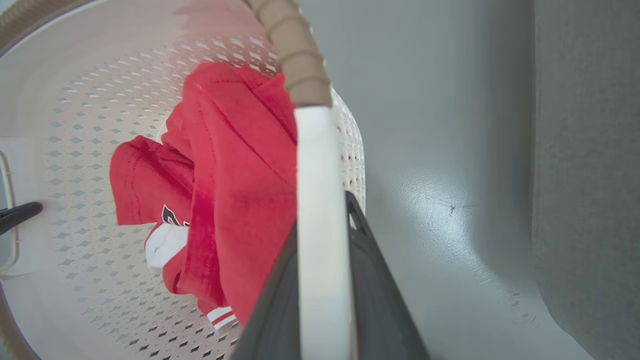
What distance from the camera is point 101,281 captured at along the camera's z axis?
0.722 ft

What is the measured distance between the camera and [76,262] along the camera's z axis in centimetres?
21.2

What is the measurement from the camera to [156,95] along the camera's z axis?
0.709ft

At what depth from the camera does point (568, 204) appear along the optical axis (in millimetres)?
205

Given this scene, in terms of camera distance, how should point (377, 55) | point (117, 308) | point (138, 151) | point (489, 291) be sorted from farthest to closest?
point (377, 55)
point (489, 291)
point (117, 308)
point (138, 151)

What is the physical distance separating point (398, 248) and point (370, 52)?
12.50 inches

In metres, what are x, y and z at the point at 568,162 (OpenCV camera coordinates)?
(0.222, -0.015, 0.209)

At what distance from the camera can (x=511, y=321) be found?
12.27 inches

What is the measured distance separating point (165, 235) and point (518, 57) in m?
0.48

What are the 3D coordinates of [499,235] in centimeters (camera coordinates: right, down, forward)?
(24.4, 7.6, 32.6)

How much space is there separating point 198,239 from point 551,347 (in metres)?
0.43

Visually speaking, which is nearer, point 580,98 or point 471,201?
point 580,98

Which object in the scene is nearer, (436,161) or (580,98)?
(580,98)

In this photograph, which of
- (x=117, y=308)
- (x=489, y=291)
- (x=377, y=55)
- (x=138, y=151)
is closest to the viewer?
(x=138, y=151)

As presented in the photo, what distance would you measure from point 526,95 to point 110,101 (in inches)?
18.98

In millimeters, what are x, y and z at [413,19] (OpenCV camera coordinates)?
(151, -256, 385)

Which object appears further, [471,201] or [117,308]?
[471,201]

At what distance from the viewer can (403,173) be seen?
0.37 m

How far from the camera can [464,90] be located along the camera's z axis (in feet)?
1.16

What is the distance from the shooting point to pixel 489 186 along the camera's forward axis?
33.4 centimetres

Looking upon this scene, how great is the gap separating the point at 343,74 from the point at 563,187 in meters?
0.33

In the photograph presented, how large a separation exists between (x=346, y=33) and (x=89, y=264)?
46.7cm

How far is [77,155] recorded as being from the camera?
208mm
